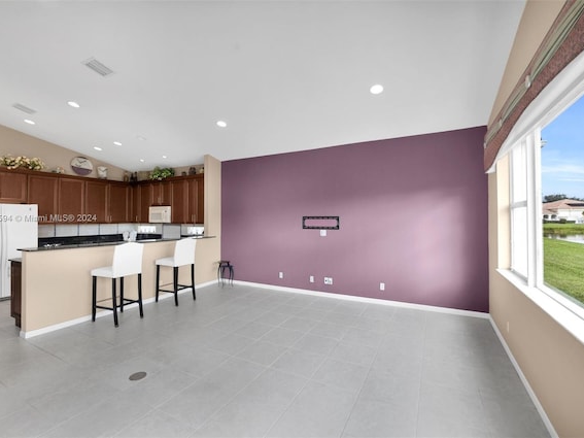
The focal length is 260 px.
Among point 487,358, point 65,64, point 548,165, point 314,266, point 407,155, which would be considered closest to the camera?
point 548,165

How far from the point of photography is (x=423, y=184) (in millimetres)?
3888

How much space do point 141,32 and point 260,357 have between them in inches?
134

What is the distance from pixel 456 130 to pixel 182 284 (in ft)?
17.3

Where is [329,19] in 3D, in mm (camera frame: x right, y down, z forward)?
(324, -1728, 2249)

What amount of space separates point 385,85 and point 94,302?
461 centimetres

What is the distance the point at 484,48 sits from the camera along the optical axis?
241 cm

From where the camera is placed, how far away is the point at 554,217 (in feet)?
6.28

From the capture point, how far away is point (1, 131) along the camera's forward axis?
194 inches

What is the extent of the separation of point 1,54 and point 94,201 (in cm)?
361

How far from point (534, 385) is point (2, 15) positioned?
5.63 metres

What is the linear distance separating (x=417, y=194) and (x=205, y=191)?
409cm

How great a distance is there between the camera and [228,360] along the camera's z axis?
2.56m

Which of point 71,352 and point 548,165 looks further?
point 71,352

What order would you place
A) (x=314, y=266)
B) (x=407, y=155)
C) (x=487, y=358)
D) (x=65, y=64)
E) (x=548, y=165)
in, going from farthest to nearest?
(x=314, y=266)
(x=407, y=155)
(x=65, y=64)
(x=487, y=358)
(x=548, y=165)

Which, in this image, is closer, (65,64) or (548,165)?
(548,165)

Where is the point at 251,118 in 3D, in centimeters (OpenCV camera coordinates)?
(-60, -152, 393)

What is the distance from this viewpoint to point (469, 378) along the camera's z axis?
220cm

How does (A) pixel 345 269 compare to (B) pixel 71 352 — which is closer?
(B) pixel 71 352

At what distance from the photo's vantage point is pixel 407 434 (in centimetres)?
164

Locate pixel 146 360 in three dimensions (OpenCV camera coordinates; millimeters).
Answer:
(-1409, 1373, 2549)

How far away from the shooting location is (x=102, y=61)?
2.98 metres

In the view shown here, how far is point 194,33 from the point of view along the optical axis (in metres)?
2.52
